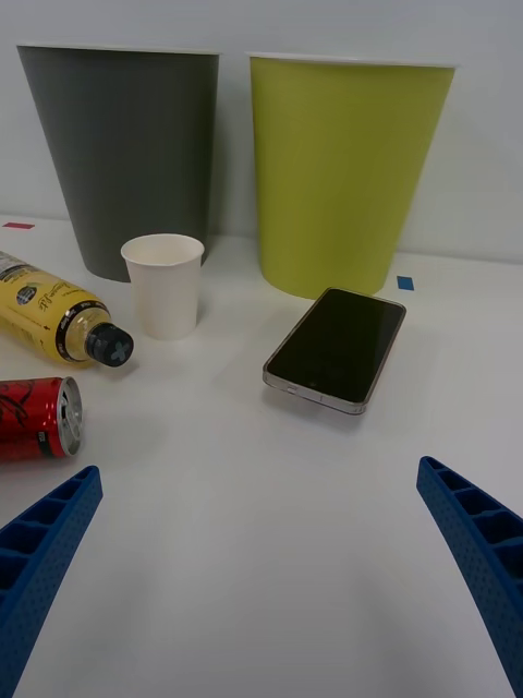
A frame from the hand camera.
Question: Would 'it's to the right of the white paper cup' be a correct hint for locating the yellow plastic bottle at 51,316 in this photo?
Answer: no

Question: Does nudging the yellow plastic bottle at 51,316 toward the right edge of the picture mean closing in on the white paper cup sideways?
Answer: yes

